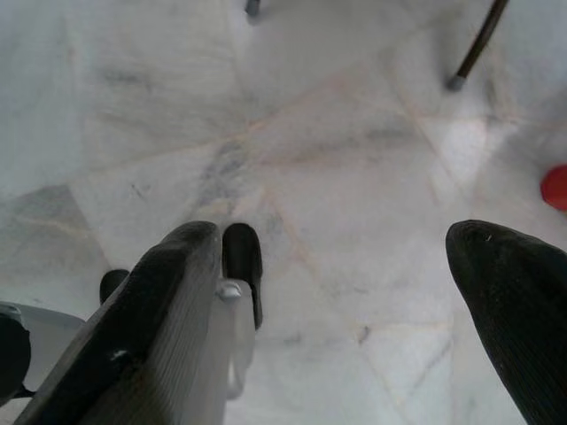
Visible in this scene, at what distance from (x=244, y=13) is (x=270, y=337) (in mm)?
616

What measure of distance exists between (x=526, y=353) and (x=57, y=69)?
2.722 feet

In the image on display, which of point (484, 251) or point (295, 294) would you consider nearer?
point (484, 251)

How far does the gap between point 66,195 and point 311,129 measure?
0.484 metres

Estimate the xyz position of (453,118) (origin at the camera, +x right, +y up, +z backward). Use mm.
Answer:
(331, 170, -673)

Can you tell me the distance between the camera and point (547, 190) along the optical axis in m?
0.652

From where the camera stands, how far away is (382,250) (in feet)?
2.176

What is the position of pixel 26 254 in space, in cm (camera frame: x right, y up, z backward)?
(-49.1, -9.2, -68.2)

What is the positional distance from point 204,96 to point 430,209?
47.8 centimetres

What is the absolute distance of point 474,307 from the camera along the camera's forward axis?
88 mm

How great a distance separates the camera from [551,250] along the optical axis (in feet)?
0.237

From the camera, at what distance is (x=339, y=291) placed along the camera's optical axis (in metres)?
0.663

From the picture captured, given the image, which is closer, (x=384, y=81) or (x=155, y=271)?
(x=155, y=271)

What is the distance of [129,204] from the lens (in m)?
0.675

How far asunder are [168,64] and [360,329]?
0.620 m

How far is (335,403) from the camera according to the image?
2.177ft

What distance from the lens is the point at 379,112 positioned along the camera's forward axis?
670 mm

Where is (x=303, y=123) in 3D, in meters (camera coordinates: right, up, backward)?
(0.043, 0.157, -0.668)

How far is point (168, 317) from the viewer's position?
0.062 meters

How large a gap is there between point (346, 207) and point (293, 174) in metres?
0.117
